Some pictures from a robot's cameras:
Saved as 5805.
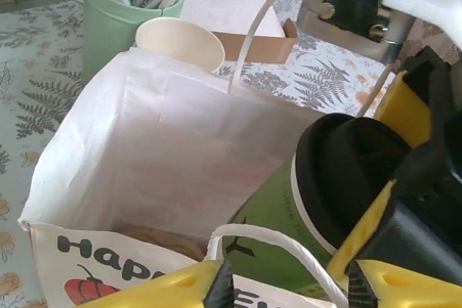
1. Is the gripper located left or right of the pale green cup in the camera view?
right
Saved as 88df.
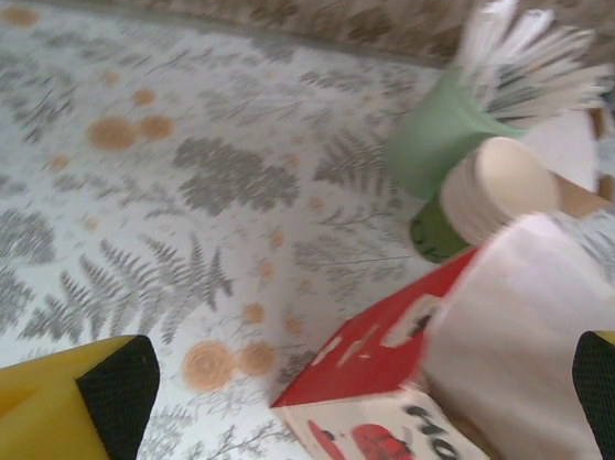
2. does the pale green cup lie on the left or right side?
right
